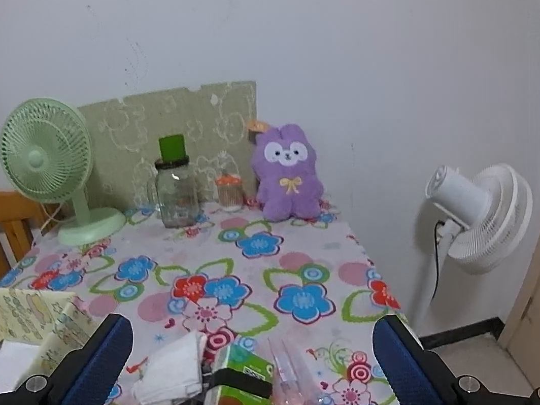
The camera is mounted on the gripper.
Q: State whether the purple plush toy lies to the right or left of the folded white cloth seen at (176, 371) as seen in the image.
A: Right.
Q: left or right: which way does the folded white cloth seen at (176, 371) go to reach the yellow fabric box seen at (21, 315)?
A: Left.
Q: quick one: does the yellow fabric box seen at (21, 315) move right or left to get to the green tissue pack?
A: Right.
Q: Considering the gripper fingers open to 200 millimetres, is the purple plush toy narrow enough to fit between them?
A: Yes.
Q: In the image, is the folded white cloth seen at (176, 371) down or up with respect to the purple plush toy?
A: Down.
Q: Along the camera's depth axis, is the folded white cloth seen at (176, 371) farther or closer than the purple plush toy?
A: Closer.
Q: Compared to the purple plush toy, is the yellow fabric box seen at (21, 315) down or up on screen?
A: Down.
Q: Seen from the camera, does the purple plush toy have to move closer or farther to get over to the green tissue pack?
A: Closer.
